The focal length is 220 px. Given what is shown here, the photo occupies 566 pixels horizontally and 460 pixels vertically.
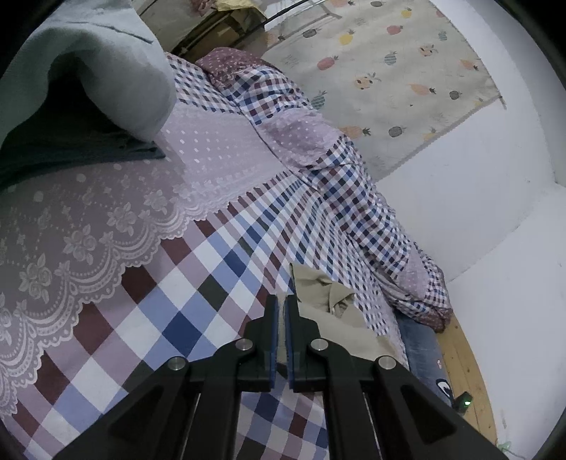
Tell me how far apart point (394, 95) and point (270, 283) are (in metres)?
1.379

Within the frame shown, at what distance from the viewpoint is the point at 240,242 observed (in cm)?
25.7

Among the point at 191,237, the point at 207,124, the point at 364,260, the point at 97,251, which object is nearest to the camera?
the point at 97,251

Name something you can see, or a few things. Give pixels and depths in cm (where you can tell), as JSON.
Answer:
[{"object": "dark blue cloth", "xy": [71, 152]}, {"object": "rolled checked quilt", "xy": [318, 142], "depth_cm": 73.2}, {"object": "beige garment", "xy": [333, 311]}, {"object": "lace cover", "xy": [88, 219]}, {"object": "checked bedsheet", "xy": [184, 311], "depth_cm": 14.5}, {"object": "grey-green garment", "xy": [106, 71]}]

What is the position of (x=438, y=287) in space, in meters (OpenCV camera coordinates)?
(0.924, 0.245, 0.999)

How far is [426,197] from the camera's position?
1187 mm

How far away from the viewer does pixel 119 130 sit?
140 mm

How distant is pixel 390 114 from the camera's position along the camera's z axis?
1017 millimetres

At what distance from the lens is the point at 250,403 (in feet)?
0.470

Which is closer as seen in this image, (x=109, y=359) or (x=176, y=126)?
(x=109, y=359)

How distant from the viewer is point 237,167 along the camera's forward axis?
415 millimetres

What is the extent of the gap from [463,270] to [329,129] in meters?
1.592

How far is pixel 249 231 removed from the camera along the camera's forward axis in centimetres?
30.5

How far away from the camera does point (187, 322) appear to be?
143mm

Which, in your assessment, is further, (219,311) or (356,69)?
(356,69)

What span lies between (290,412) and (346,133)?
4.340ft

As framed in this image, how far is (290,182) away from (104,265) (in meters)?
0.584

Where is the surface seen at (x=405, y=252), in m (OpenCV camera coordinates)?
(0.609, 0.035, 0.924)
